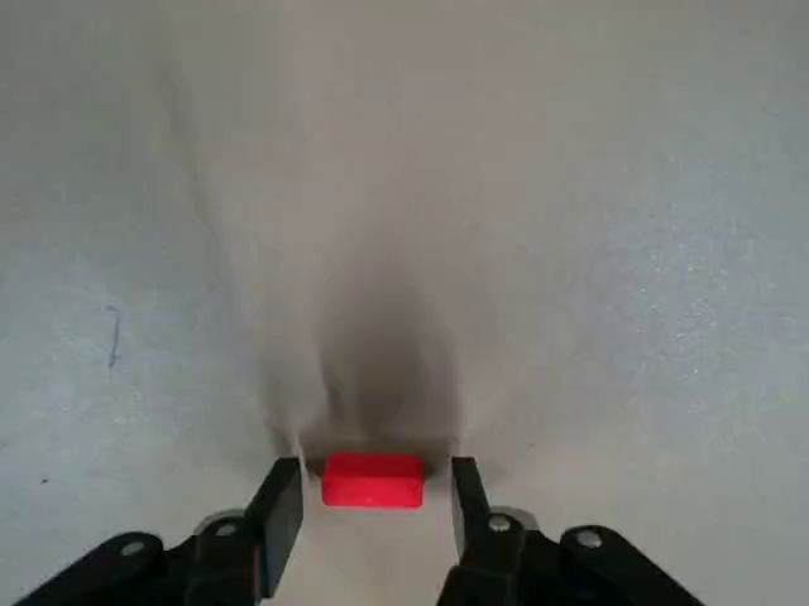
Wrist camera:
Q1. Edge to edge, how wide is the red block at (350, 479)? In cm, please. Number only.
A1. 1.6

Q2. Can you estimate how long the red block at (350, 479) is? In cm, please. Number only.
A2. 3.1

